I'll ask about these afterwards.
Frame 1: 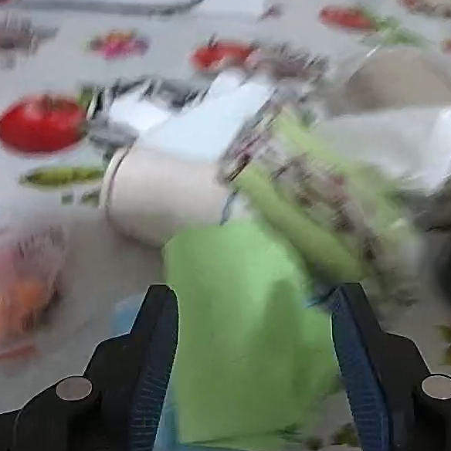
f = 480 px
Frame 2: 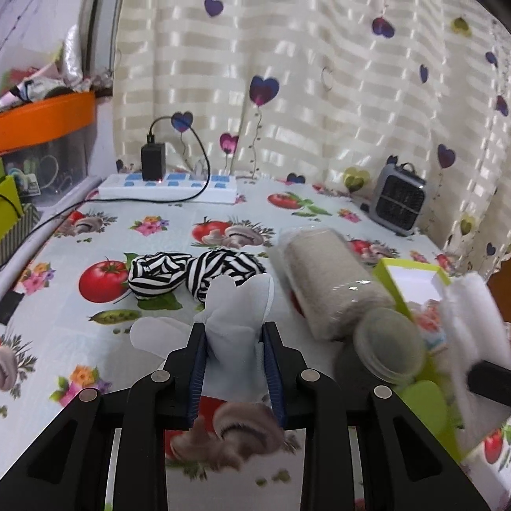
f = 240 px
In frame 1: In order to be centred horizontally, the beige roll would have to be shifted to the right.
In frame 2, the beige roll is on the right.
